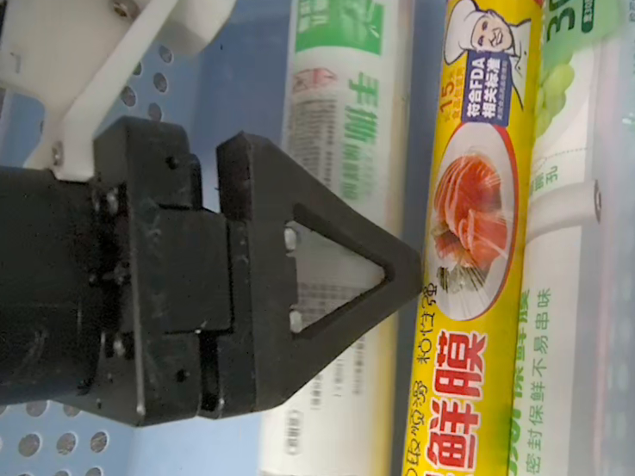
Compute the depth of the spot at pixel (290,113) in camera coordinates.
Roughly 9.6 inches.
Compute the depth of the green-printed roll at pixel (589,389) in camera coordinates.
Roughly 6.4 inches.
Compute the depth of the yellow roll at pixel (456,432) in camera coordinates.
Roughly 7.4 inches.
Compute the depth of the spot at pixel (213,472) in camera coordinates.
Roughly 10.9 inches.
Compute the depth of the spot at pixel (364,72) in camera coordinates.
Roughly 9.2 inches.
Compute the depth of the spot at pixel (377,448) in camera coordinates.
Roughly 8.1 inches.
